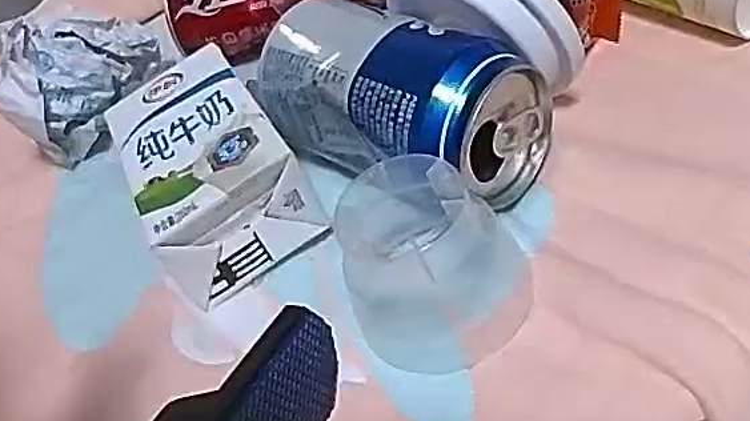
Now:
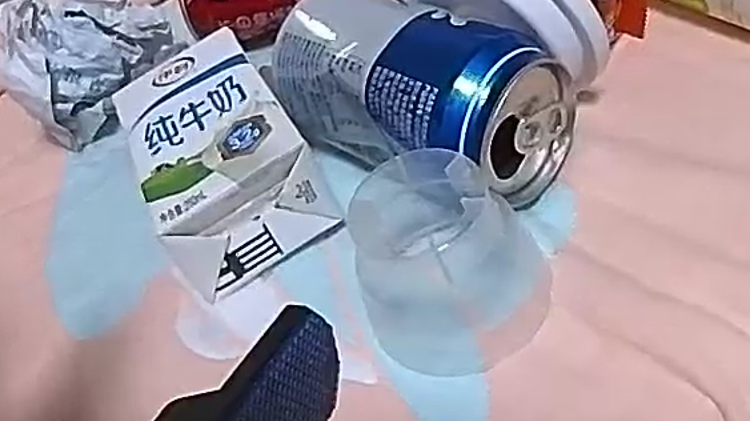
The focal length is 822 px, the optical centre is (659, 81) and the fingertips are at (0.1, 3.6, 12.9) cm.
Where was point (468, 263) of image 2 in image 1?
[449, 263]
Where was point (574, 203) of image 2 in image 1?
[553, 204]
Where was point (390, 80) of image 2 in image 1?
[372, 90]
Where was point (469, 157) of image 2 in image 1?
[449, 162]
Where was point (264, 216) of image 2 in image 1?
[254, 225]
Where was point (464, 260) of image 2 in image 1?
[445, 260]
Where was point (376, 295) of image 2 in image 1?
[362, 296]
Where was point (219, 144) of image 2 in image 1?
[208, 156]
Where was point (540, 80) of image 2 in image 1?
[516, 86]
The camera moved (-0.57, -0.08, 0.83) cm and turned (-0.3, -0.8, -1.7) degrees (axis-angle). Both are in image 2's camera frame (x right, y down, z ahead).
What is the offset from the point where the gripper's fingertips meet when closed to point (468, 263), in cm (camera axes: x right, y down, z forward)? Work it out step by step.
Match in image 1: (449, 263)
Lens distortion: too large to triangulate
Depth ≈ 23.8 cm
Right of the camera ≈ -5.8 cm
Down from the camera ≈ 5.5 cm
From the fingertips = (right, down, depth) - fingertips = (-5.8, 5.5, 23.8) - (0.1, 3.6, 12.9) = (-5.9, 1.9, 10.9) cm
Between the fingers? no
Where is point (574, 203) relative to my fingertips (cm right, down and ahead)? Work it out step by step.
Match in image 1: (553, 204)
Lens distortion: small
Without the rotation = (553, 204) rotated by (0.3, 0.8, 1.7) degrees = (561, 196)
Shift in x = 561 - 574 = -13 px
Pixels from centre = 561 - 659 = -98 px
Depth = (focal length × move right - pixels from centre × move ahead) / shift = (822 × (-0.57) - (-98) × 0.83) / (-13) = (-468.54 - (-81.34)) / (-13) = -387.2 / (-13) = 29.8 cm
Right of the camera = (x - centre x) × depth / focal length = (574 - 659) × 29.8 / 822 = -3.1 cm
Down from the camera = (y - centre y) × depth / focal length = (203 - 81) × 29.8 / 822 = 4.4 cm
From the fingertips = (right, down, depth) - fingertips = (-3.1, 4.4, 29.8) - (0.1, 3.6, 12.9) = (-3.2, 0.8, 16.9) cm
Between the fingers? no
